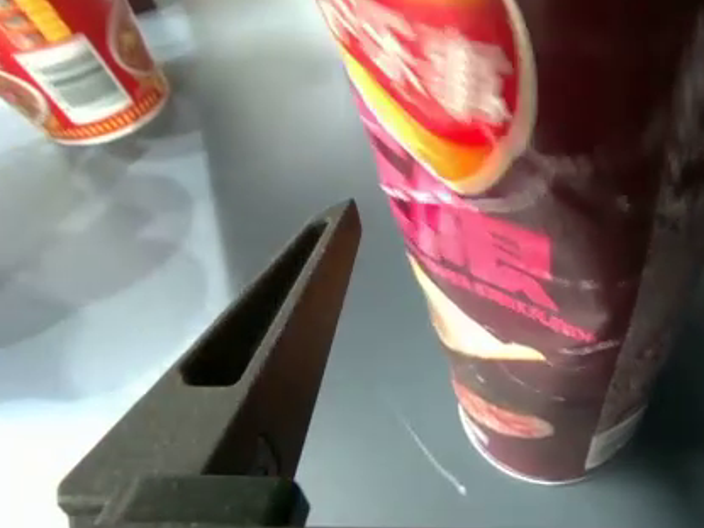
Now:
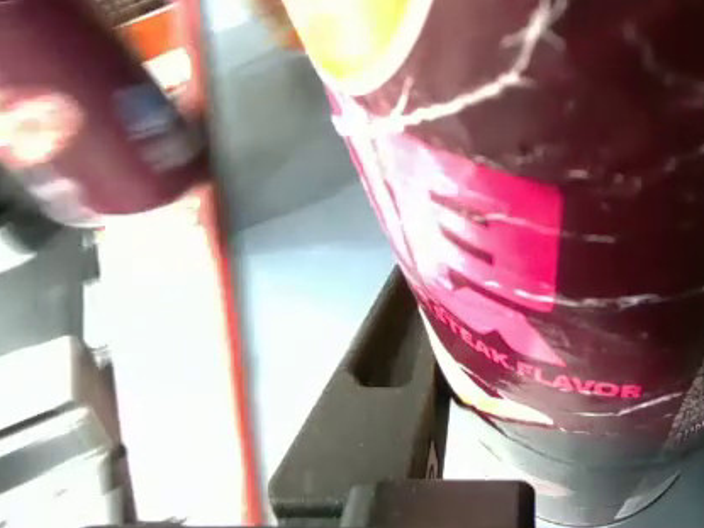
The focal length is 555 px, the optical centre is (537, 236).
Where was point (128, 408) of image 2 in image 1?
out of view
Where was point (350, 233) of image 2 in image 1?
[46, 373]
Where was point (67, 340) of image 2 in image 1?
out of view
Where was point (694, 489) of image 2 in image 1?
out of view
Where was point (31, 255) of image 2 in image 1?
out of view
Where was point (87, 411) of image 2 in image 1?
out of view
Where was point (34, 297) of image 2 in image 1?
out of view
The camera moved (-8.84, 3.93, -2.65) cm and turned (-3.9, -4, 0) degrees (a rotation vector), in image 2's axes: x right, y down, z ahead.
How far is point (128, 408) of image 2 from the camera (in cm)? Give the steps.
Same point in image 1: out of view, so can't triangulate
Depth by eye ≈ 35.8 cm
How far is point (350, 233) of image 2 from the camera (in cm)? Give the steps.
Same point in image 1: (46, 373)
Lens distortion: small
Corrected for the turn = (46, 373) rotated by (3.9, 4, 0) degrees = (117, 327)
Shift in x = 117 - 350 = -233 px
Pixels from centre = 117 - 537 = -420 px
Depth = (focal length · move right - pixels from centre · move ahead) / shift = (555 · (-8.84) - (-420) · (-2.65)) / (-233) = (-4906.2 - 1113) / (-233) = -6019.2 / (-233) = 25.8 cm
